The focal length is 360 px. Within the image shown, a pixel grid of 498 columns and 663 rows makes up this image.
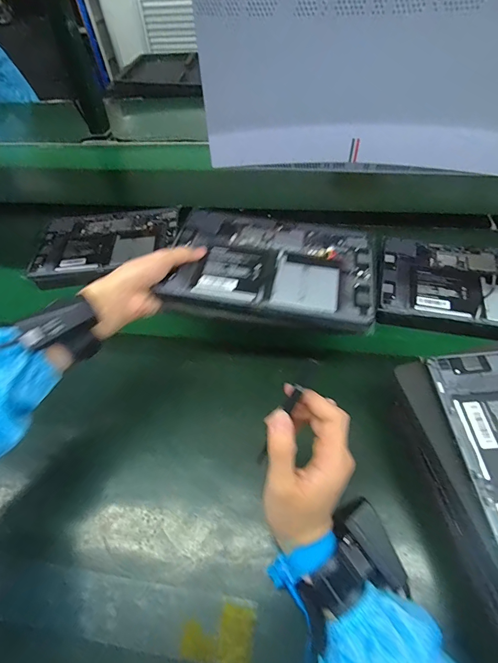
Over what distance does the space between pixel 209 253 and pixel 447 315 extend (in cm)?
34.0

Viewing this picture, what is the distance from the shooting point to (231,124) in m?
0.602

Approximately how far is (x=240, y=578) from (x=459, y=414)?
26.2 centimetres

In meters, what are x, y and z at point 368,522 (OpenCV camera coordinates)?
(0.105, 0.169, 0.315)

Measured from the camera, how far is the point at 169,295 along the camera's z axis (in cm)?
41.2

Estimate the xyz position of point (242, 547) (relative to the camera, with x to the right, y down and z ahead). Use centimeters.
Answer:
(-0.7, 21.7, 35.8)

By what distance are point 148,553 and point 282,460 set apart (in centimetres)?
19.9

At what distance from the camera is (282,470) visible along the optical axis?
0.277m

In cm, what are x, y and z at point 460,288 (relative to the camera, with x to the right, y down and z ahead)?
(31.2, -6.3, 52.5)

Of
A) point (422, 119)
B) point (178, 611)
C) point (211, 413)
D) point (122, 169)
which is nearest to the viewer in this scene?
point (178, 611)

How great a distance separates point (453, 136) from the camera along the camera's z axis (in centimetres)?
55.7

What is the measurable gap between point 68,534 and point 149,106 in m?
1.417

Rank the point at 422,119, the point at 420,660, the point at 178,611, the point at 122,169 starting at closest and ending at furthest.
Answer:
the point at 420,660 < the point at 178,611 < the point at 422,119 < the point at 122,169

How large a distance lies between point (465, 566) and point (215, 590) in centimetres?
23.0

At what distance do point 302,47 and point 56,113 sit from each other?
138.8 cm

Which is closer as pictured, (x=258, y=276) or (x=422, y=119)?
(x=258, y=276)

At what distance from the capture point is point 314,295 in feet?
1.354

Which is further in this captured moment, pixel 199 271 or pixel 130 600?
pixel 199 271

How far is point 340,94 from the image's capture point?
20.73 inches

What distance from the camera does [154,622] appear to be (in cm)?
32.7

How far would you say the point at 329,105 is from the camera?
543 mm

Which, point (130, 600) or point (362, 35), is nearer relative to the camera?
point (130, 600)

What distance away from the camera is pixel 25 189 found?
1426 mm
